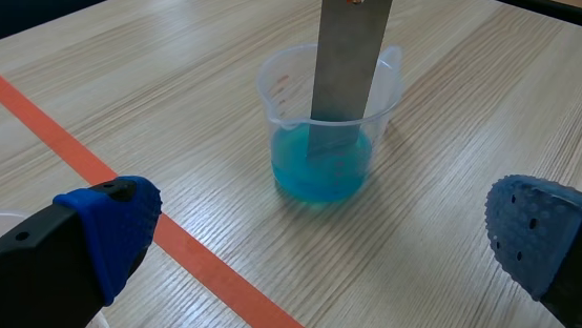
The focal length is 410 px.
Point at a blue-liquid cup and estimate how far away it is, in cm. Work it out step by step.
Pixel: (331, 173)
Endpoints: (267, 123), (387, 123)
Size in the image = 387 - 267 = 120 px
Physical size ≈ 7.8 cm
Depth = focal length · physical size / size in the image = 410 · 7.8 / 120 = 26.6 cm
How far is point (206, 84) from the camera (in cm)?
41.8
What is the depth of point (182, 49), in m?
0.463
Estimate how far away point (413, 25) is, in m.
0.503
